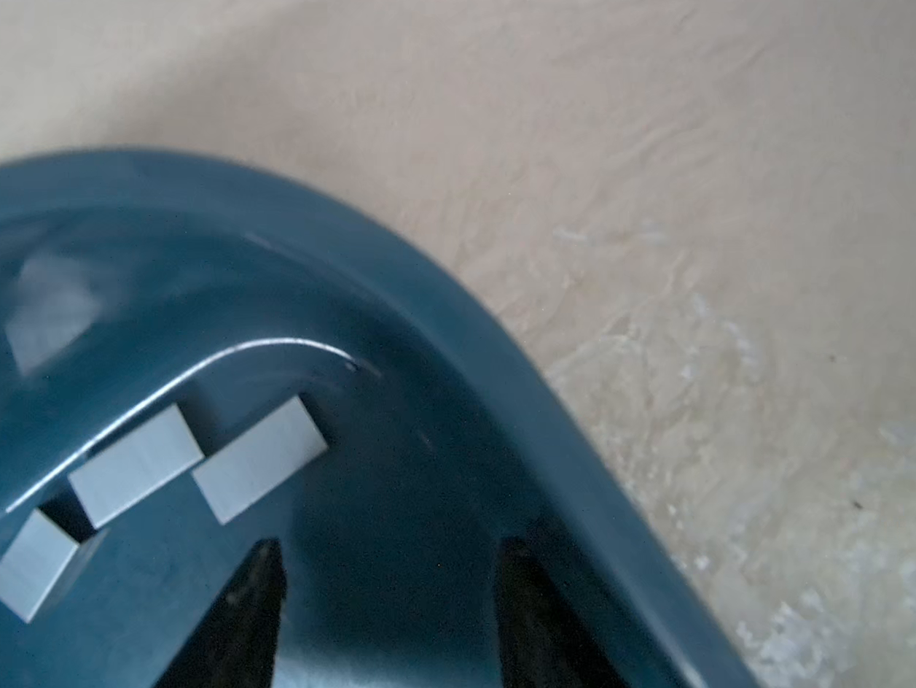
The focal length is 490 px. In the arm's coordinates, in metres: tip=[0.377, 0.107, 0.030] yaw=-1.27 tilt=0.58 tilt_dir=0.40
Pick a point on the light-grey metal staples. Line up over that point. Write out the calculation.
Light-grey metal staples: at (137, 465)
Spot straight below the gripper: (387, 554)
Error right in the picture ≈ -0.052 m
Error up in the picture ≈ 0.018 m
Picture right, in the arm's axes = (cos(yaw), sin(yaw)) = (cos(-1.27), sin(-1.27)) = (0.296, -0.955)
Picture up, in the arm's axes = (-sin(yaw), cos(yaw)) = (0.955, 0.296)
Move = error right · picture right + error up · picture up = -0.052 · (0.296, -0.955) + 0.018 · (0.955, 0.296) = (0.002, 0.055) m
Target = tip + move = (0.377, 0.107) + (0.002, 0.055) = (0.379, 0.162) m
Length of the move = √(0.002² + 0.055²) = 0.055 m
Lined up to begin with (within 0.02 m)? 0.055 ≥ 0.02, so no
